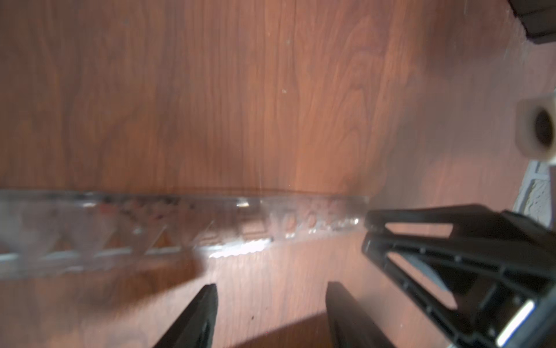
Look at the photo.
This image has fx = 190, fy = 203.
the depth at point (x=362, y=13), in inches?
4.8

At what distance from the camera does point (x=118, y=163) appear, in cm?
7.7

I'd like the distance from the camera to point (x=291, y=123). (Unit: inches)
4.4

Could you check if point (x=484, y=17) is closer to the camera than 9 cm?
Nope.

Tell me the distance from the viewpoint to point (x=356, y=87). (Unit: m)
0.133

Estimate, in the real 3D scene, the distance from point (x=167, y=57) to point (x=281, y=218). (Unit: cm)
9.5

